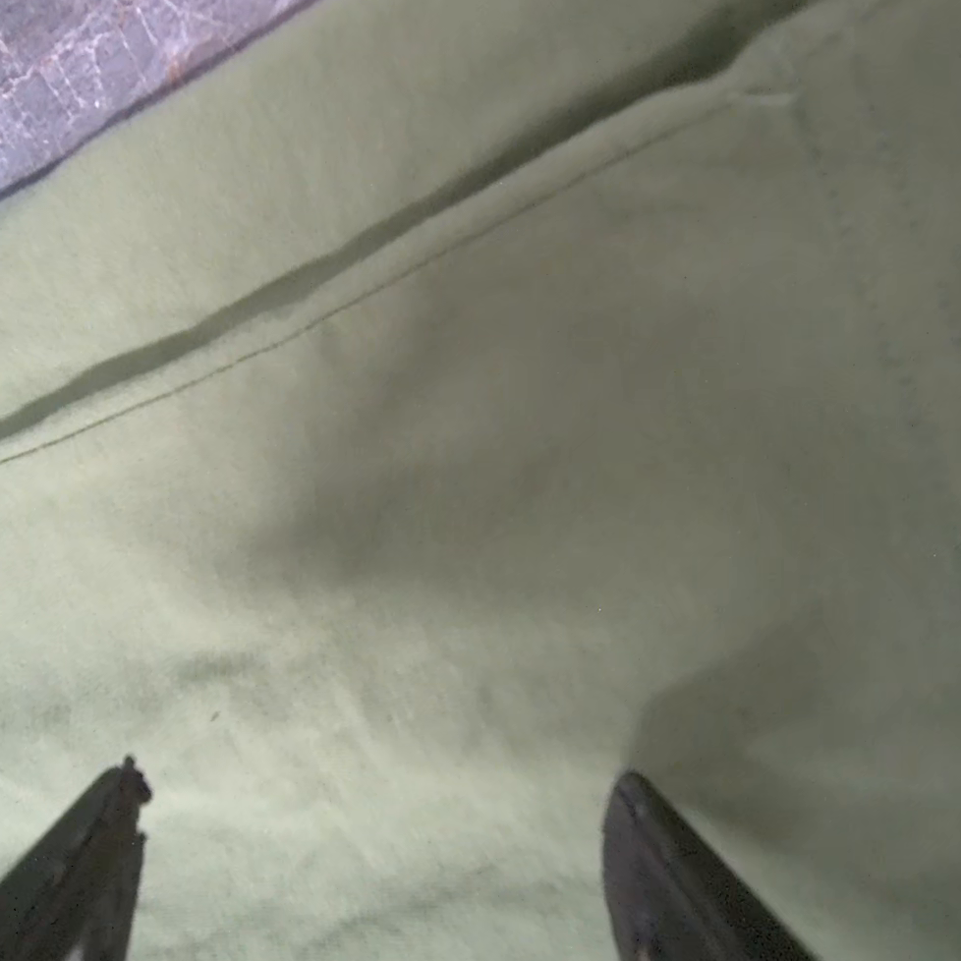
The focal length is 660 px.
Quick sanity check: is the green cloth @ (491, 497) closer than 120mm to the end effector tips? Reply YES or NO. YES
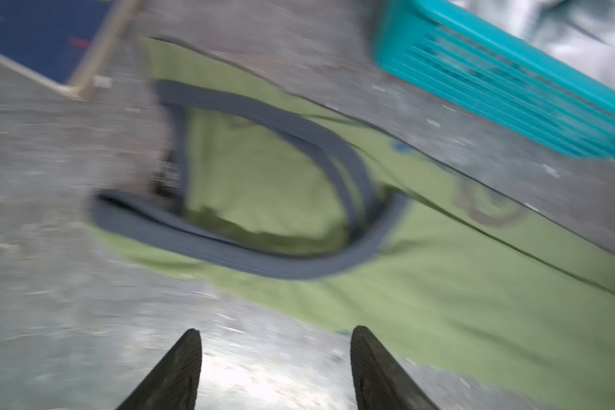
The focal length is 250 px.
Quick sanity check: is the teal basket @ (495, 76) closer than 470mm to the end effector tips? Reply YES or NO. YES
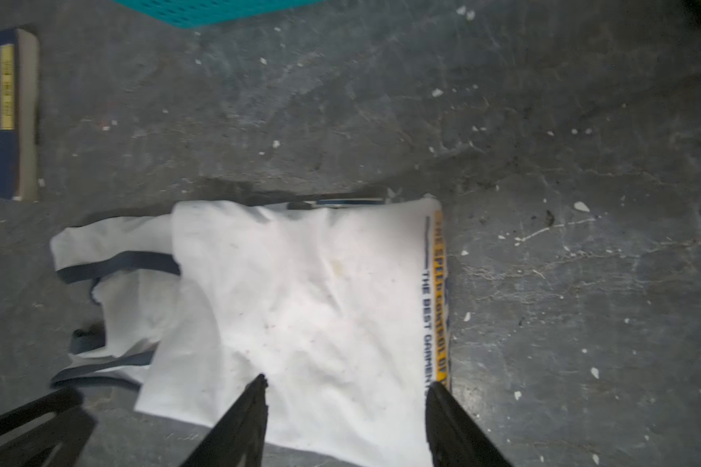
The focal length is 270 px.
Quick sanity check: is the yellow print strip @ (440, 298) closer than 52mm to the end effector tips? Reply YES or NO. NO
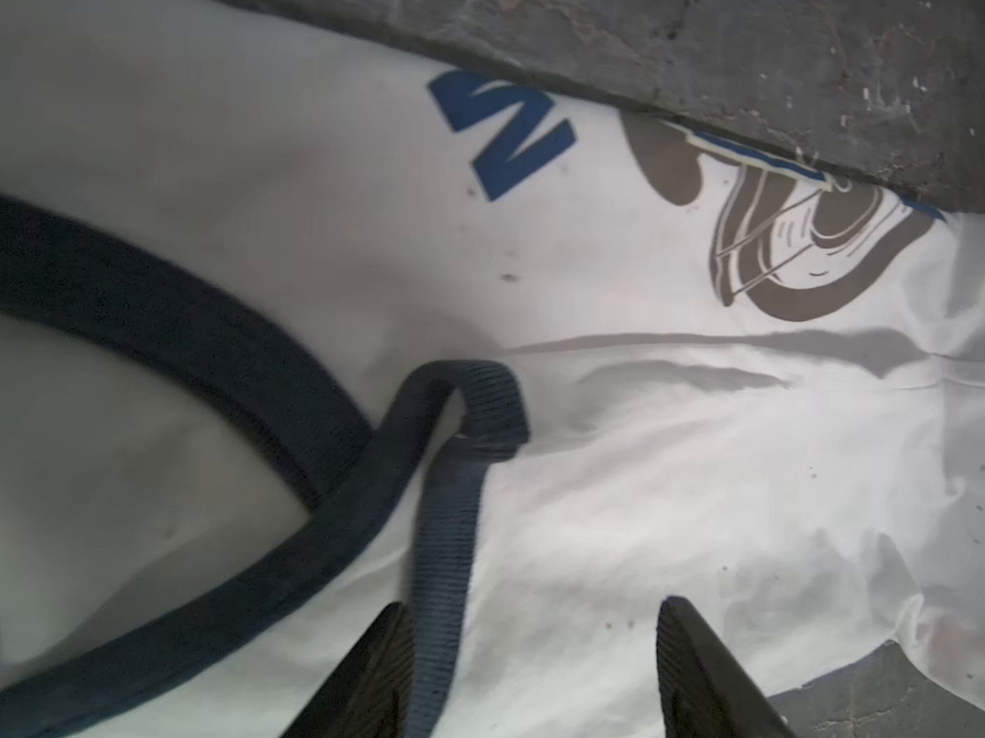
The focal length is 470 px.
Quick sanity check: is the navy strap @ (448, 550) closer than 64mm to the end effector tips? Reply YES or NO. YES
